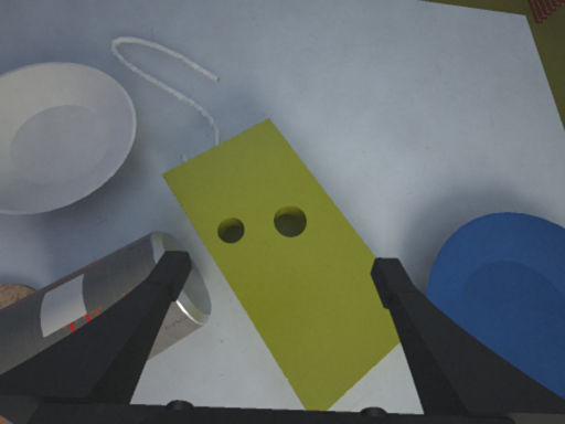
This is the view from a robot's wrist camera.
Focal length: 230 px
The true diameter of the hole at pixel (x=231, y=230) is 2.1 centimetres.
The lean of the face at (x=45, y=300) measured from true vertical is 57 deg.
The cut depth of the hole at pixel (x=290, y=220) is 2.8 centimetres.
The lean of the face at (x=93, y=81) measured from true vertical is 56 deg.
